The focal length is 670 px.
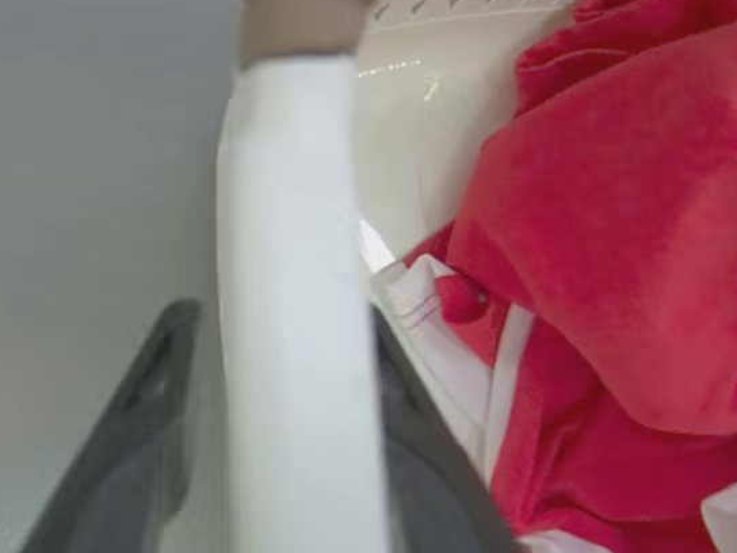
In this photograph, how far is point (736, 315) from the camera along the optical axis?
0.16 m

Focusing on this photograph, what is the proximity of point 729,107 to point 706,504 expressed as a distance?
0.320ft

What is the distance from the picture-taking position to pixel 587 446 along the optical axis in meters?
0.19

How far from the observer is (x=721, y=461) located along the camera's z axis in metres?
0.18

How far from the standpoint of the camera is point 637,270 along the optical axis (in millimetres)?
153

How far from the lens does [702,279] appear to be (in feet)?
0.51

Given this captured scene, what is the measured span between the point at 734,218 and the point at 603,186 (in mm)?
27

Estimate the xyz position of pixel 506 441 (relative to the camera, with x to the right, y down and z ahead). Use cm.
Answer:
(3.7, 4.5, 18.8)

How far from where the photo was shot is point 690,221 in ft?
0.49

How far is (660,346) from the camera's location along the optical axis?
0.499 feet

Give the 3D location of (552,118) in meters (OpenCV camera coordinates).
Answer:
(0.044, -0.039, 0.170)

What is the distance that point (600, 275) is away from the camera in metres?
0.16

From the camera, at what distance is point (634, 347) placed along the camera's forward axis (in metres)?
0.15

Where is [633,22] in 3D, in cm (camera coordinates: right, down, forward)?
(7.1, -6.9, 19.1)
